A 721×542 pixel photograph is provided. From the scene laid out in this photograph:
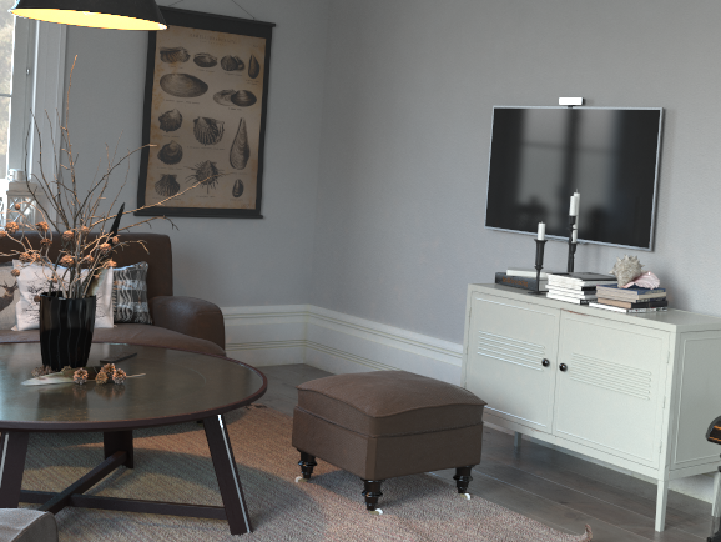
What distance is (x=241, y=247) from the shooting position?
21.3 feet

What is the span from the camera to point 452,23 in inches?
225

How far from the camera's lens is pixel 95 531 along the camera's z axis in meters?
3.71

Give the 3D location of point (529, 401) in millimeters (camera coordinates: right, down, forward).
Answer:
(695, 534, 4533)

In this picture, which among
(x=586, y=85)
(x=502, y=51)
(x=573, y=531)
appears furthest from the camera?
(x=502, y=51)

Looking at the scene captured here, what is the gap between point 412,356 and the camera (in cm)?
594

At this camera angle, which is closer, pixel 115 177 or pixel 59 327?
pixel 59 327

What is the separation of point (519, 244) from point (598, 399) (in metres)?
1.26

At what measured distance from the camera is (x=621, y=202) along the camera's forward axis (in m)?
4.73

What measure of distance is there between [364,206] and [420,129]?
65 centimetres

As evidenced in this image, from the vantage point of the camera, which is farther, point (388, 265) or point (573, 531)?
point (388, 265)

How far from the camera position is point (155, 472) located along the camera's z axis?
4380 millimetres

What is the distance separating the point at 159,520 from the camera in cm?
385

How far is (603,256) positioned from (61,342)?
2.38m

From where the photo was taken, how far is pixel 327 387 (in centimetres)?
417

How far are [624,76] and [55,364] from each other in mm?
2649

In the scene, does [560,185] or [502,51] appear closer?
[560,185]

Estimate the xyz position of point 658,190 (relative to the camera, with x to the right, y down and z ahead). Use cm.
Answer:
(126, -34, 461)

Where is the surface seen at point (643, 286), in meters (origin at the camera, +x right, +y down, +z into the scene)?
(1.09, 0.06, 4.22)

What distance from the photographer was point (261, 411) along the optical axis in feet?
17.9

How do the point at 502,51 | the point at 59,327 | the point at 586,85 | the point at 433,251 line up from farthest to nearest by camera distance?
the point at 433,251
the point at 502,51
the point at 586,85
the point at 59,327

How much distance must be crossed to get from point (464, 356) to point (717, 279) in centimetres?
115

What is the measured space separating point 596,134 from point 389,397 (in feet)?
5.40
